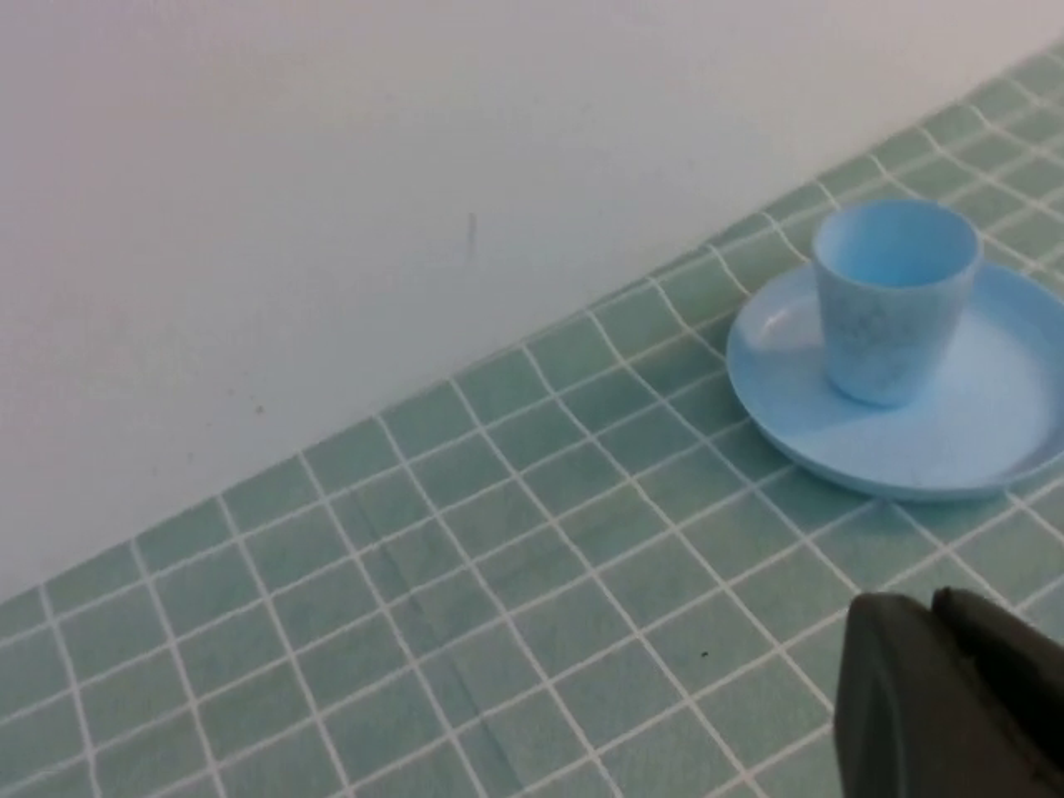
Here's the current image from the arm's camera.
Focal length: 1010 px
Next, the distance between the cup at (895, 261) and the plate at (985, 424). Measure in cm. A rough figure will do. Roughly 9 centimetres.
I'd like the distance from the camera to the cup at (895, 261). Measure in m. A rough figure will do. About 0.52 metres from the camera.
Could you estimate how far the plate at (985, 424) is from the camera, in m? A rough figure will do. It's 0.50 metres away.
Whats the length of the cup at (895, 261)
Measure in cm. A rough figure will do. Estimated 10 centimetres.
